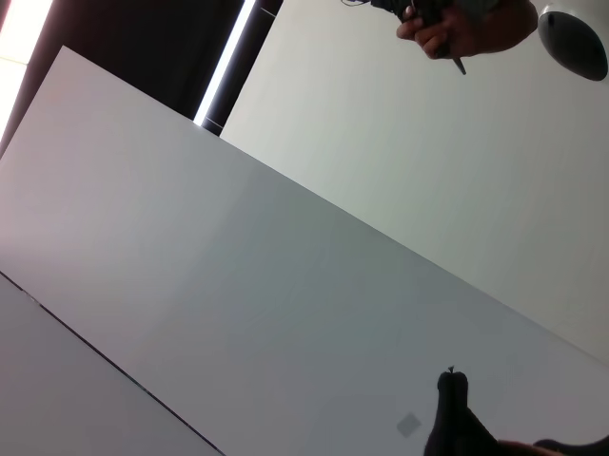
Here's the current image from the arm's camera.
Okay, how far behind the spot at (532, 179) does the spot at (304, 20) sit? 0.37 m
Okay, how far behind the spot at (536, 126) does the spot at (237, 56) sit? 1.27 m
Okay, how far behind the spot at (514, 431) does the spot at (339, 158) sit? 1.46 m
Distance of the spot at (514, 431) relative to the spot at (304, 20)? 1.90 m
